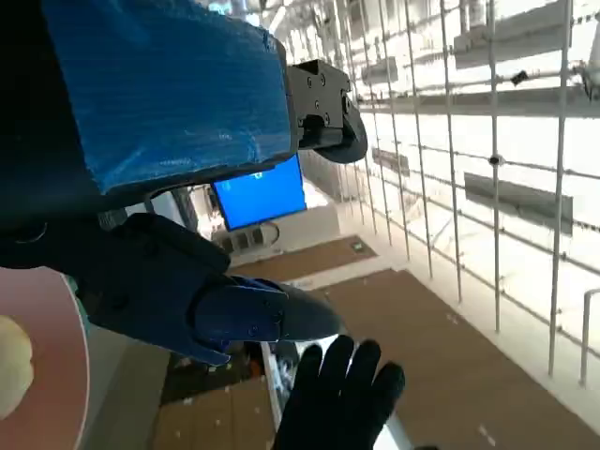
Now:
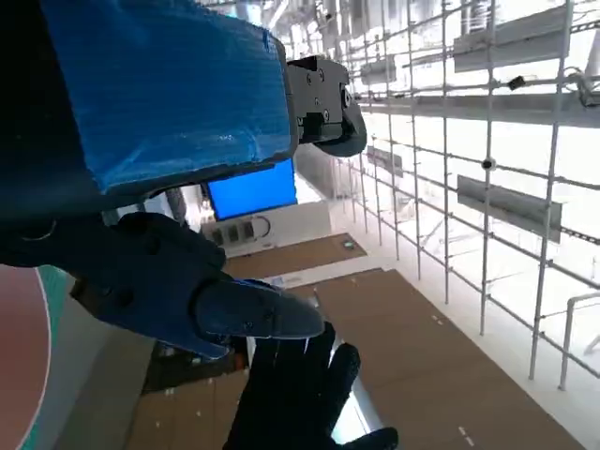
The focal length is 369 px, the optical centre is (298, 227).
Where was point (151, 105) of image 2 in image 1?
on the gripper
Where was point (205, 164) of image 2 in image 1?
on the gripper
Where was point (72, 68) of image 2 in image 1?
on the gripper
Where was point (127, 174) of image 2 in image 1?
on the gripper
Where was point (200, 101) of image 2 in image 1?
on the gripper
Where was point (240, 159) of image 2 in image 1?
on the gripper
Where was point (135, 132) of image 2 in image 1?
on the gripper
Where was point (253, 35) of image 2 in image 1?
on the gripper
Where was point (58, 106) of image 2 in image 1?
on the gripper
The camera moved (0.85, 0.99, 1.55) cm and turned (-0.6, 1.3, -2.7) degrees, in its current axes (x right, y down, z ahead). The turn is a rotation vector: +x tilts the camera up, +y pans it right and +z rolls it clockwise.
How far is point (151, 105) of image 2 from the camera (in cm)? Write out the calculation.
Same point in image 1: it moves with the camera, so can't triangulate
Depth by eye ≈ 5.2 cm
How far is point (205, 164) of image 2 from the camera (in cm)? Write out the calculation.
Same point in image 1: it moves with the camera, so can't triangulate
Depth by eye ≈ 6.1 cm
